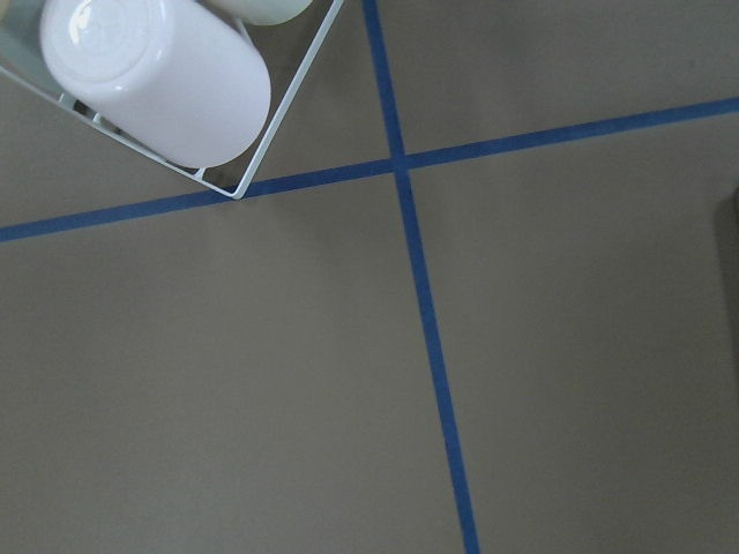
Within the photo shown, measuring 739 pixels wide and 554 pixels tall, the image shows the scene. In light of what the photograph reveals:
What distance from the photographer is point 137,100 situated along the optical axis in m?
0.21

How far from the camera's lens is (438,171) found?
358 millimetres

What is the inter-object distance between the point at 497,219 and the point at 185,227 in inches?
8.24

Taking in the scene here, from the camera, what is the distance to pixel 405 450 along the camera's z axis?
0.36 metres

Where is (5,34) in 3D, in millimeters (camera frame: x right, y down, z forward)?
(-144, -97, 210)

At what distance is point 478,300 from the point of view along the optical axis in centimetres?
35.6

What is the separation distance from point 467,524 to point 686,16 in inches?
14.41

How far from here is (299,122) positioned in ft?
1.19

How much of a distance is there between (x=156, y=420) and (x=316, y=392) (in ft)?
0.36

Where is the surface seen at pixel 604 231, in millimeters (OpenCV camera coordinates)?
(154, -32, 353)

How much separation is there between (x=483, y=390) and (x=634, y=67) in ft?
0.77

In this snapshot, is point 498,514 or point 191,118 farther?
point 498,514

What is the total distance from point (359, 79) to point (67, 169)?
208mm

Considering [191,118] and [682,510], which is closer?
[191,118]

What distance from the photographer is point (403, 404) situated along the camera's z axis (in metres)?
0.36

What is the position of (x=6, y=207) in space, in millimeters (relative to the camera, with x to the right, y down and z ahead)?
(-250, -50, 367)

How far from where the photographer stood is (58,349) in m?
0.37

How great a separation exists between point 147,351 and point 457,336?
8.25 inches

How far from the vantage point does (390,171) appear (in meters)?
0.36

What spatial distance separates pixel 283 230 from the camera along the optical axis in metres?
0.36

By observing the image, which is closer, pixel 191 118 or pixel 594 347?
pixel 191 118
